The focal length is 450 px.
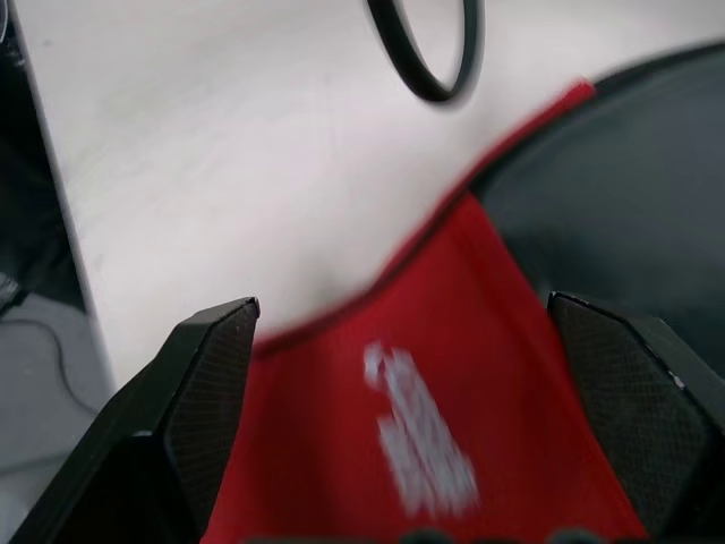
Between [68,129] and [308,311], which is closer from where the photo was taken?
[308,311]

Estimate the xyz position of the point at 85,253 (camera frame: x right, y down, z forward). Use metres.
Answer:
(-0.108, -0.007, 0.177)

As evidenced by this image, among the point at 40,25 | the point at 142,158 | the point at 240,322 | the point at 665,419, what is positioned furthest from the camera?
the point at 40,25

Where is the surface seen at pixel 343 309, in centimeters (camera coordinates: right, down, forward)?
(-0.4, 1.2, 13.8)

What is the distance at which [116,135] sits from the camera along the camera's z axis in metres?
0.207

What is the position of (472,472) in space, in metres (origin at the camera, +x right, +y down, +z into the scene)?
(0.027, 0.047, 0.104)

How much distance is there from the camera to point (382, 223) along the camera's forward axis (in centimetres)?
15.3

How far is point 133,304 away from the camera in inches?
6.27

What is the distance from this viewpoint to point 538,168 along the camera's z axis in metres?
0.140

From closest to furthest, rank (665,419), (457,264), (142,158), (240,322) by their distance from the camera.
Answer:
1. (665,419)
2. (240,322)
3. (457,264)
4. (142,158)

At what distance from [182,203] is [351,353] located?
98 millimetres

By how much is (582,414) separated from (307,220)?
10.6 centimetres

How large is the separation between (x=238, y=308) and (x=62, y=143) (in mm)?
179

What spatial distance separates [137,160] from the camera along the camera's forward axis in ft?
0.644

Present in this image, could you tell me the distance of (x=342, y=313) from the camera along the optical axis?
13.7 centimetres

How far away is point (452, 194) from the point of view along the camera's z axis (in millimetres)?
149

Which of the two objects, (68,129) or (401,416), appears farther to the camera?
(68,129)

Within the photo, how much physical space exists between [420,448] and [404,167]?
97mm

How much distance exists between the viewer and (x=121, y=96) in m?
0.219

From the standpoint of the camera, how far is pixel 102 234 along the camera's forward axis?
180 mm

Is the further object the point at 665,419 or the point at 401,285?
the point at 401,285

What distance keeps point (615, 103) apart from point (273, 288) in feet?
0.420

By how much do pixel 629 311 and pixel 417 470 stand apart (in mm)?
61
